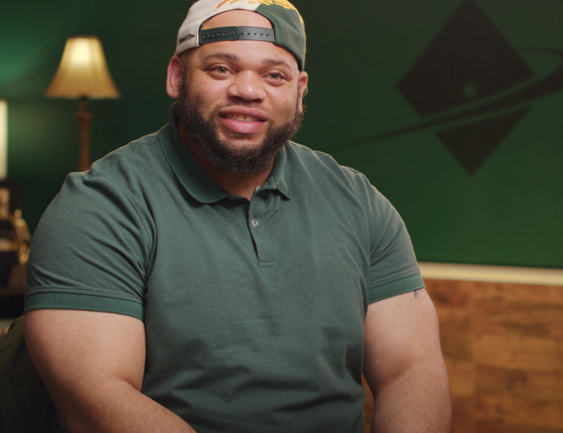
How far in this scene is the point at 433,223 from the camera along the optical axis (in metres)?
2.80

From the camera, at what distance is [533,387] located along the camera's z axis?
2.31 metres

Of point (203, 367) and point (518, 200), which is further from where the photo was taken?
point (518, 200)

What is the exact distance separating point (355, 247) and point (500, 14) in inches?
68.7

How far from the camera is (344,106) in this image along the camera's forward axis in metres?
2.91

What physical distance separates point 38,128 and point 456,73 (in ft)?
7.44

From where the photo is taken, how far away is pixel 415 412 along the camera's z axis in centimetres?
131

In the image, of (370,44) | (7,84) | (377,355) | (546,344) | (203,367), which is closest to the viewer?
(203,367)

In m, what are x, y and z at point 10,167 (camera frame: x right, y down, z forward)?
(-1.54, -0.28, 3.56)

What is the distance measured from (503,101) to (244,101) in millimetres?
1691

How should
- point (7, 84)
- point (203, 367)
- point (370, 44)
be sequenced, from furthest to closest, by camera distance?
point (7, 84) > point (370, 44) > point (203, 367)

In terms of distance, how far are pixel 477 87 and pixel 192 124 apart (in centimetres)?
173

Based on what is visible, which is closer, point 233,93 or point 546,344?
point 233,93

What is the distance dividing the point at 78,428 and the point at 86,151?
2226mm

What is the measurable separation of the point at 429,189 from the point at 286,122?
1525mm

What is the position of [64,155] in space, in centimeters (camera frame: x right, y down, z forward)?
(-120, -34, 346)

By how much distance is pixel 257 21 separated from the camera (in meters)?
1.35

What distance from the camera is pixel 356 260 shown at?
137 centimetres

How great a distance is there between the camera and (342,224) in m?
1.39

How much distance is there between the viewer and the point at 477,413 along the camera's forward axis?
2.35 m

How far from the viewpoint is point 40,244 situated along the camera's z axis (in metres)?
1.15

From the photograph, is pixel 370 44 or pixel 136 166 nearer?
pixel 136 166

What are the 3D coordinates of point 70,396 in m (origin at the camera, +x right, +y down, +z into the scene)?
(-0.37, 0.31, 1.09)
